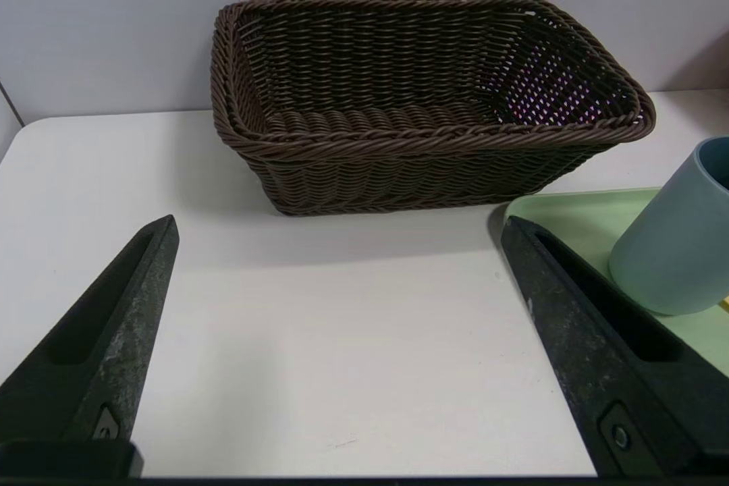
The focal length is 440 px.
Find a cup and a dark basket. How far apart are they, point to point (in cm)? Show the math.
Cup: at (680, 236), depth ≈ 25.4 cm
Dark basket: at (412, 135), depth ≈ 26.4 cm
Offset in the image plane ≈ 16.8 cm
Depth offset = 26.4 - 25.4 = 1.0 cm
Distance = √(offset in the image plane² + depth offset²) = √(16.8² + 1.0²) = 16.8 cm
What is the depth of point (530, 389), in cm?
26.5
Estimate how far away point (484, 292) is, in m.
0.308
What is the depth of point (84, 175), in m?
0.383
